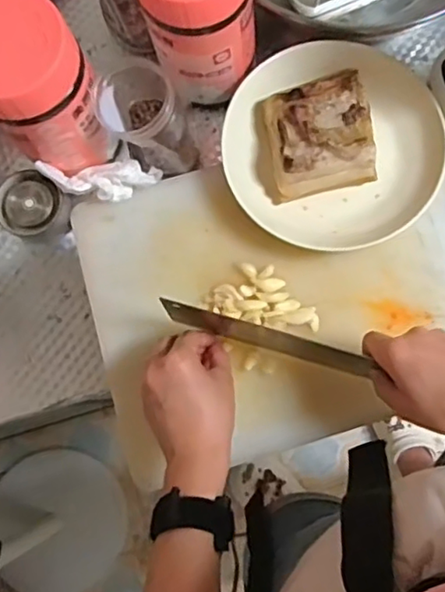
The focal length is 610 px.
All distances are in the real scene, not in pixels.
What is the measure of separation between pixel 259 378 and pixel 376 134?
25.6 centimetres

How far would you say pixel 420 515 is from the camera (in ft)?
1.152

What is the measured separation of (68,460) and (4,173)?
32.97 inches

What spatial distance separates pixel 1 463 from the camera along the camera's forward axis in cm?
130.0

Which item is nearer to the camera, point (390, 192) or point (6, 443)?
point (390, 192)

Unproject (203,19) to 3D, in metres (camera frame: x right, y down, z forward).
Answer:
(-0.015, -0.220, 0.476)

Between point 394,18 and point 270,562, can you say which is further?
point 394,18

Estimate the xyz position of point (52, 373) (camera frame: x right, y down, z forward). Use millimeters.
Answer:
(-158, 71, 591)

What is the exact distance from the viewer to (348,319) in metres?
0.562

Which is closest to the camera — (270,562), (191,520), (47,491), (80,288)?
(191,520)

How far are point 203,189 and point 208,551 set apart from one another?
12.60 inches

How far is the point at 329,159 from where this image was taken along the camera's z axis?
535 millimetres

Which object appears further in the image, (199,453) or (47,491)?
(47,491)

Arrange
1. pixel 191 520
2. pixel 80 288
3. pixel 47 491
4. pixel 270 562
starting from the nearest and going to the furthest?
pixel 191 520 → pixel 270 562 → pixel 80 288 → pixel 47 491

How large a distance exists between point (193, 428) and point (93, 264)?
20.4 cm

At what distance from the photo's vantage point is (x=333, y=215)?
56.0 centimetres

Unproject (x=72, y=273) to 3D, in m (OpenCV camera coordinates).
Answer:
(-0.144, -0.023, 0.603)

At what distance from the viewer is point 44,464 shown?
130.6 centimetres

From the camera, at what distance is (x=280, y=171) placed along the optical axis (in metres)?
0.538

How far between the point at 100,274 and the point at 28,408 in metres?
0.140

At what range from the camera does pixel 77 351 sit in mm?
592

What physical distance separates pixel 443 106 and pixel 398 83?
58 millimetres

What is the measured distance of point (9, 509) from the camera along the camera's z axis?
1286 mm
